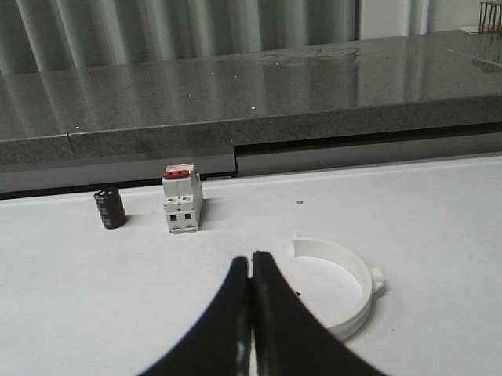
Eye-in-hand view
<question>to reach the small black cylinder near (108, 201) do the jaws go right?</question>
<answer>No</answer>
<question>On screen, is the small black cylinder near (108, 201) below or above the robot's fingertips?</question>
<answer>Above</answer>
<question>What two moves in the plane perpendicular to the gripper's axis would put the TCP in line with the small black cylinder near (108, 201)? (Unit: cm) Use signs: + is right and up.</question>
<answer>[-17.8, -12.3]</answer>
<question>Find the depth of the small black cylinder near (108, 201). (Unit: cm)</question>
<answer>47.8</answer>
